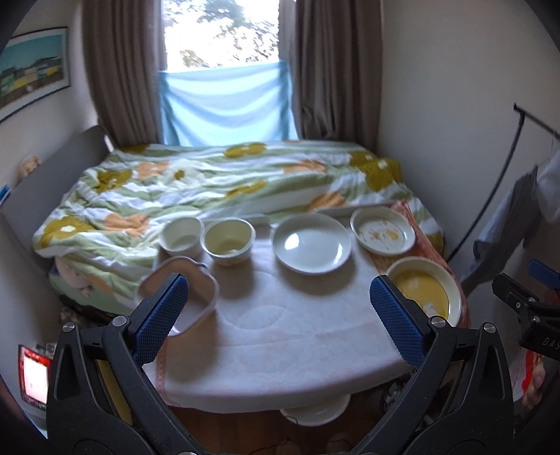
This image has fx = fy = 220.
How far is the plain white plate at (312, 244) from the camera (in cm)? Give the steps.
Physical size ≈ 18.1 cm
Edge pixels: (272, 244), (351, 244)
Apparent size = 351 - 272 = 79 px
Distance = focal length · physical size / apparent size = 220 · 18.1 / 79 = 50.4 cm
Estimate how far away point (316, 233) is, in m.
0.526
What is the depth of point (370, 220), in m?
0.559
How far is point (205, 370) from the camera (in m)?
0.273
